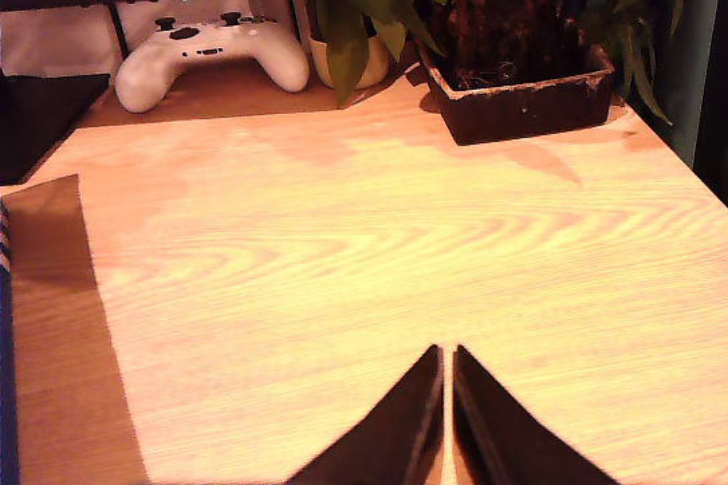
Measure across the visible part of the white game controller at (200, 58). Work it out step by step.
Physical size ~ 14.9 cm
Edges: (119, 69), (299, 45)
Size in pixels = sqrt((299 - 119)**2 + (69 - 45)**2) = 182 px
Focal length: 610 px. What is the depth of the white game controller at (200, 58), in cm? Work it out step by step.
Depth = focal length * physical size / size in pixels = 610 * 14.9 / 182 = 49.9 cm
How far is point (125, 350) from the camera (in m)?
0.304
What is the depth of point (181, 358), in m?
0.297
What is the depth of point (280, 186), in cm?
41.6
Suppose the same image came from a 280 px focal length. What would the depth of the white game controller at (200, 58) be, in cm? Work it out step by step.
Depth = focal length * physical size / size in pixels = 280 * 14.9 / 182 = 22.9 cm
